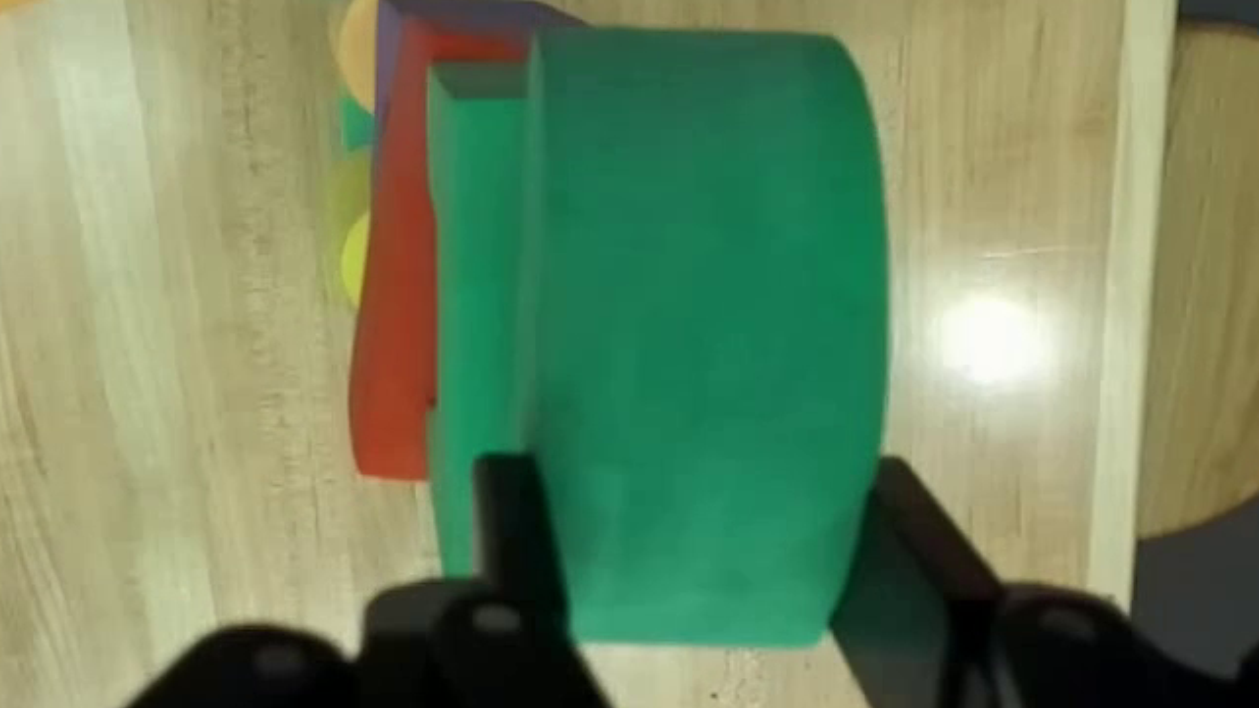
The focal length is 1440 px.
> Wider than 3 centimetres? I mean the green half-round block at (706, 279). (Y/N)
Y
